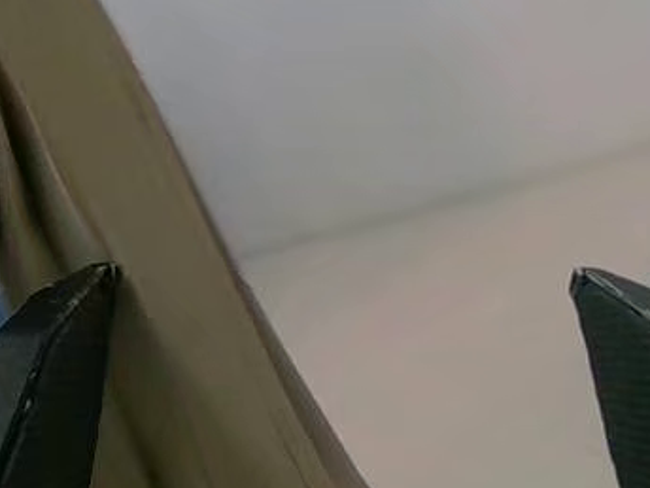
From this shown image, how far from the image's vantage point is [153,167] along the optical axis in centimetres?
11.4

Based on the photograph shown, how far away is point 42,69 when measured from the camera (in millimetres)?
109

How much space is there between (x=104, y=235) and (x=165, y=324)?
1.6cm

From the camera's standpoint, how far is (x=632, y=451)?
0.099m

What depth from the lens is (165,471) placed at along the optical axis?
11.9 centimetres

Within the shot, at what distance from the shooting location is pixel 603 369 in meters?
0.107

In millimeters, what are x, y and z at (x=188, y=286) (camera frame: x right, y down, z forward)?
(-20, 6, 113)

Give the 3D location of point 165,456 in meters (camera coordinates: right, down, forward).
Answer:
(-0.025, 0.033, 0.118)

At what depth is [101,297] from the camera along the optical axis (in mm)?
100

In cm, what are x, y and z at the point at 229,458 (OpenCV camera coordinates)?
(-1.4, 3.1, 11.4)

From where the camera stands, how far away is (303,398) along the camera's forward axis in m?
0.125

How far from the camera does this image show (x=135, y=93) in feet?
0.374

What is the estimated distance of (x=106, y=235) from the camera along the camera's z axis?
11.0 cm
